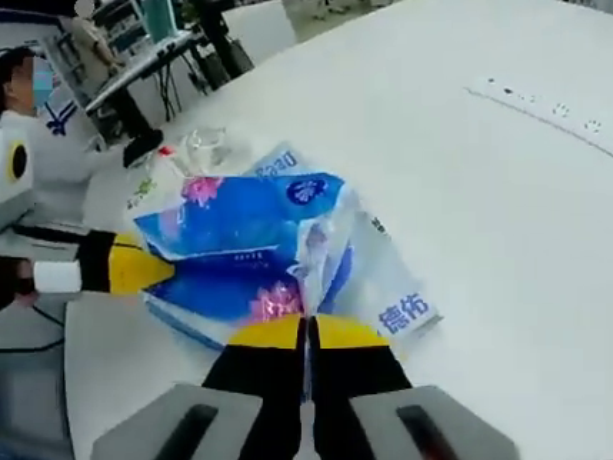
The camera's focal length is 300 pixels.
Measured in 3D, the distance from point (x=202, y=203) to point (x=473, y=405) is 0.202 meters.
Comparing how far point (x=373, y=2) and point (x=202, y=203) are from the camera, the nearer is point (x=202, y=203).
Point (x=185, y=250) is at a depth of 0.170 meters.
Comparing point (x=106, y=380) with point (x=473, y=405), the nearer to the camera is point (x=473, y=405).
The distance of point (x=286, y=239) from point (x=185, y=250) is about 0.070 meters.
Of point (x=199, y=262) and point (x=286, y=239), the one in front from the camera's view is point (x=286, y=239).
